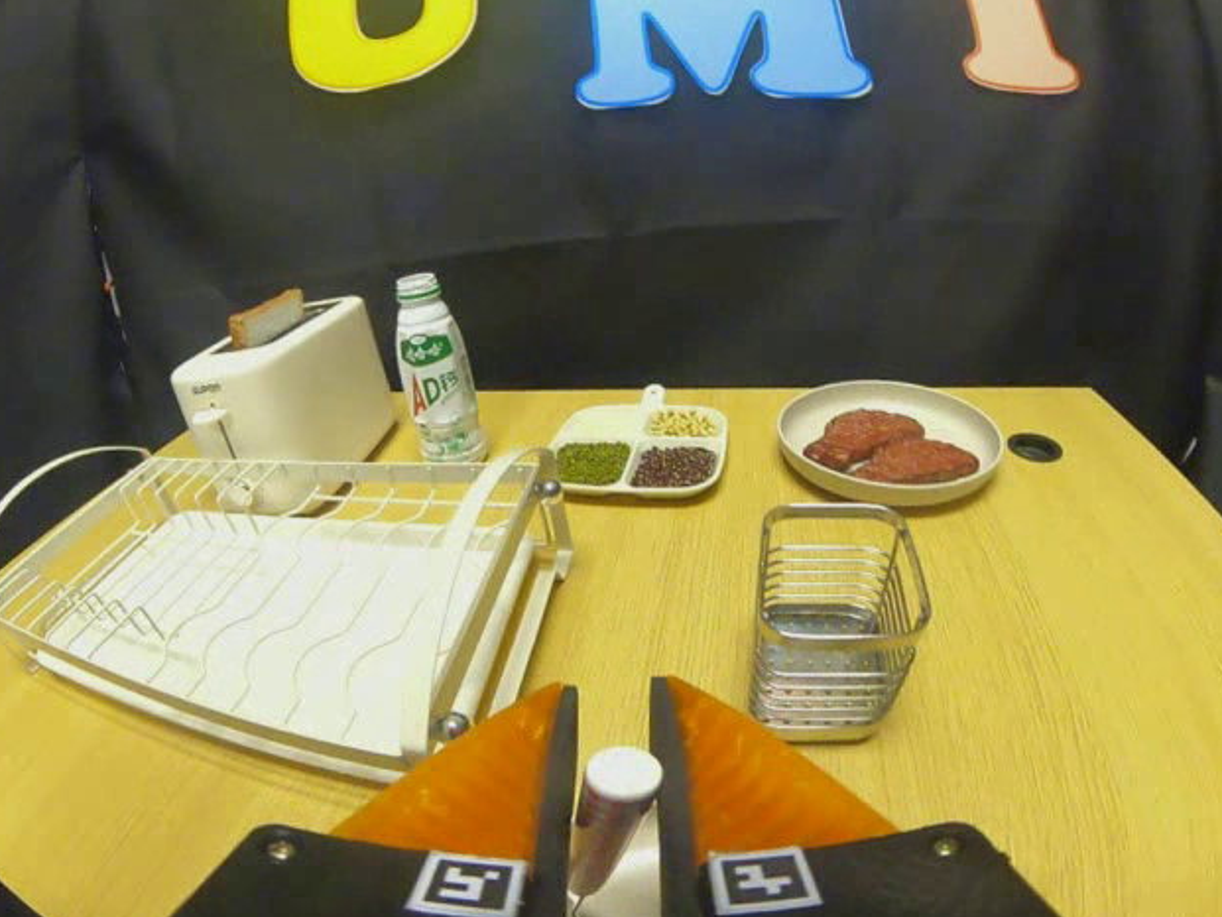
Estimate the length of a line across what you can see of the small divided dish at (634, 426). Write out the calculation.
Actual size ≈ 15.9 cm
Edge pixels: (551, 440), (727, 440)
Size in pixels = 727 − 551 = 176 px
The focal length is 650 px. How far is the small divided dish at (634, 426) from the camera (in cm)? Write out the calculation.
Distance = focal length × actual size ÷ size in pixels = 650 × 15.9 ÷ 176 = 58.7 cm
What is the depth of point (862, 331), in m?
0.747
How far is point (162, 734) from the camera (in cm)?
27.9
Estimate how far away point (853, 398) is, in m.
0.609
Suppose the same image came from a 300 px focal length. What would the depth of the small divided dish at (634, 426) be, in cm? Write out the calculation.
Distance = focal length × actual size ÷ size in pixels = 300 × 15.9 ÷ 176 = 27.1 cm
